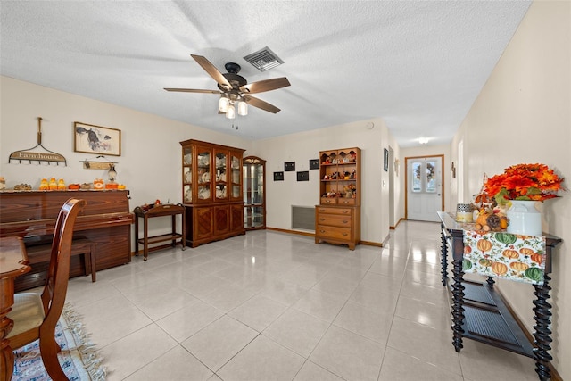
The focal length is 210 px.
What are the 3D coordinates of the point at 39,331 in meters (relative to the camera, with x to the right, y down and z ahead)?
(-1.42, 0.82, 1.19)

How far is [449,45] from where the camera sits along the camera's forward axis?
2.00 m

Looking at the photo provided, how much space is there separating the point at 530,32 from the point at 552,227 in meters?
1.49

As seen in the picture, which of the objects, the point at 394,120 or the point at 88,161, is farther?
the point at 394,120

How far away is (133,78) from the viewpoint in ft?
8.75

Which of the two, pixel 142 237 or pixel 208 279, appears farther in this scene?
pixel 142 237

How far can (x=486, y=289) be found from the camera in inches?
86.7

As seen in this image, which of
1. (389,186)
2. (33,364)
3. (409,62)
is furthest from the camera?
(389,186)

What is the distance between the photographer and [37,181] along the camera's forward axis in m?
2.81

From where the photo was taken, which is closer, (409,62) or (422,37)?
(422,37)

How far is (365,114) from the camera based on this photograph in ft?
13.1

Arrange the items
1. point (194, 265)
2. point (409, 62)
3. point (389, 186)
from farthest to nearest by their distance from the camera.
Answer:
point (389, 186) > point (194, 265) > point (409, 62)

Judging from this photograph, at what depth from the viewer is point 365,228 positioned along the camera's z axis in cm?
437

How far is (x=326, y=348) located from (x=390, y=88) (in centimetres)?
319

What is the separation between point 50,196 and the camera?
266 centimetres

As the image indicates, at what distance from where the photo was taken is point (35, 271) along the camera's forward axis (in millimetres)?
2561

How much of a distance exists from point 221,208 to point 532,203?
4561mm

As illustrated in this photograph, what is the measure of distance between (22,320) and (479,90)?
5113 millimetres

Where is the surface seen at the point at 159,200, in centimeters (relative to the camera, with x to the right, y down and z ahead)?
(-242, 19, 394)

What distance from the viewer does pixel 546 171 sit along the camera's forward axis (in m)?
1.22

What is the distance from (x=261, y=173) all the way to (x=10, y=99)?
4.43m

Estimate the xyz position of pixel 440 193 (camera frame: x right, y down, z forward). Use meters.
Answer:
(4.99, 0.09, 6.64)

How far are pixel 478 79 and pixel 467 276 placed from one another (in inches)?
105
